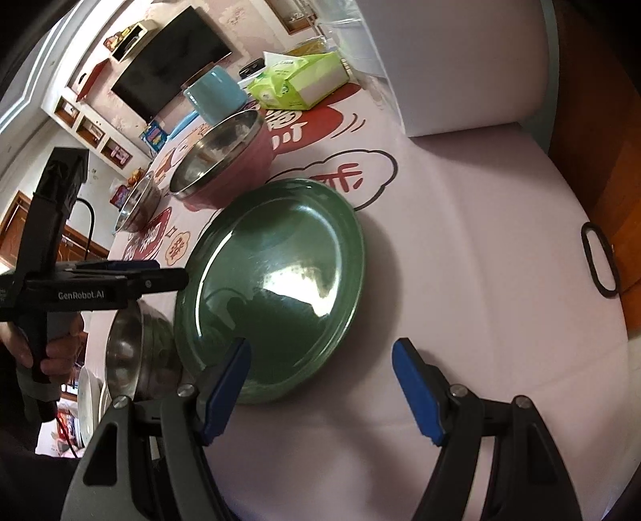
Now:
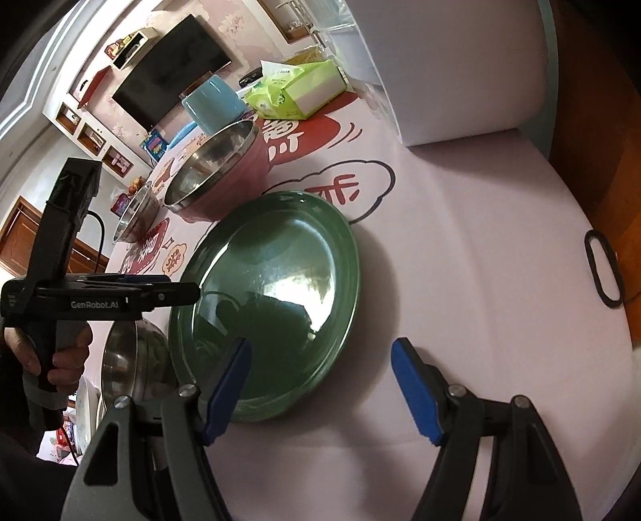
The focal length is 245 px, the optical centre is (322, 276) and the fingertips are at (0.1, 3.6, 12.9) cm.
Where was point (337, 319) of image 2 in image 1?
[341, 305]
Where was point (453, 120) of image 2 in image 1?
[456, 113]
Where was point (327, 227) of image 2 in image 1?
[333, 214]
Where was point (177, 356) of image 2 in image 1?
[182, 343]
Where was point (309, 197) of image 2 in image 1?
[315, 185]
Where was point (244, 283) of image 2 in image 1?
[250, 269]
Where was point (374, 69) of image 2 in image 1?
[379, 62]
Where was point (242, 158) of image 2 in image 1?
[247, 146]
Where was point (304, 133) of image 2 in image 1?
[307, 123]
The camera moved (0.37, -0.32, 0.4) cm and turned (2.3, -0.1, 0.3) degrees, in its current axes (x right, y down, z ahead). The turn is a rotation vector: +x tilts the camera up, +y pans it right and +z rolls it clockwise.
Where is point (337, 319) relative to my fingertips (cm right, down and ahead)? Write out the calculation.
In image 1: (341, 305)
Lens distortion: small
Corrected for the turn = (341, 305) rotated by (-2.3, 0.1, -0.3) degrees = (342, 315)
Disparity in x = 342 - 337 = 5 px, too small to triangulate
Depth: about 14.0 cm
Right of the camera = (x - centre x) * depth / focal length = (337 - 322) * 14.0 / 245 = 0.9 cm
Down from the camera = (y - centre y) * depth / focal length = (319 - 276) * 14.0 / 245 = 2.5 cm
Offset = (right, down, depth) - fingertips = (0.9, 2.5, 14.0) - (0.1, 3.6, 12.9) = (0.8, -1.1, 1.1) cm
Between the fingers? maybe
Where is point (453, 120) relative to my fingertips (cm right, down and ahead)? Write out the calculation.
In image 1: (456, 113)
Lens distortion: too large to triangulate
Depth: about 13.8 cm
Right of the camera: about 10.0 cm
Down from the camera: about -11.8 cm
Offset = (right, down, depth) - fingertips = (10.0, -11.8, 13.8) - (0.1, 3.6, 12.9) = (9.9, -15.4, 0.9) cm
Between the fingers? no
